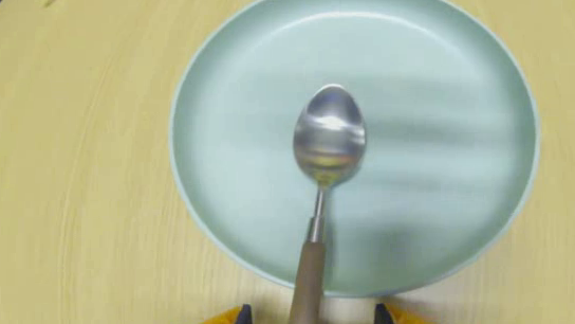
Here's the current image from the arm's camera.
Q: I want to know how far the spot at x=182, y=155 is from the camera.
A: 7 inches
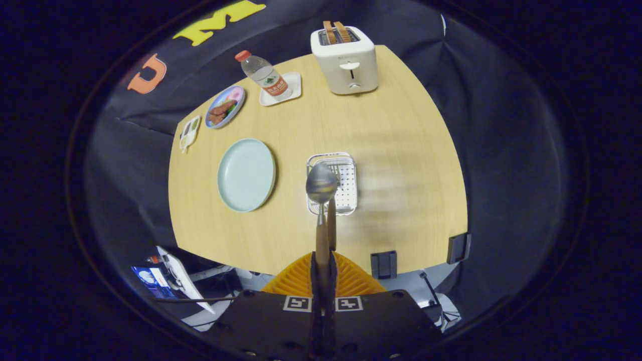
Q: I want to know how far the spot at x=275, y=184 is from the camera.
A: 15 inches
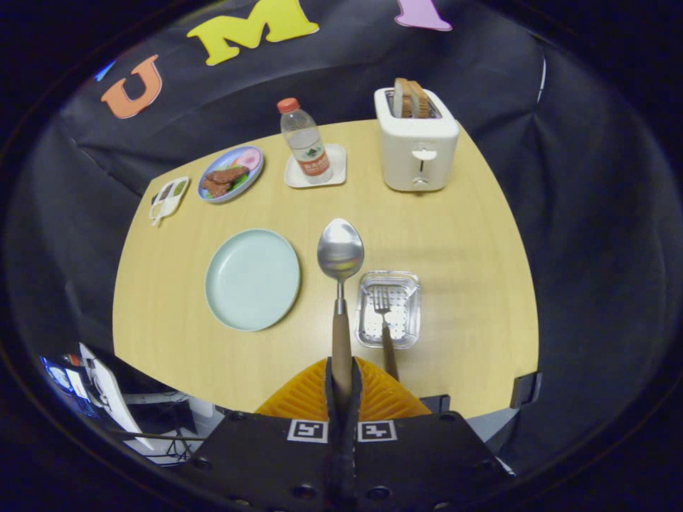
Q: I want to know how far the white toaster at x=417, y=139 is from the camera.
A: 11 inches
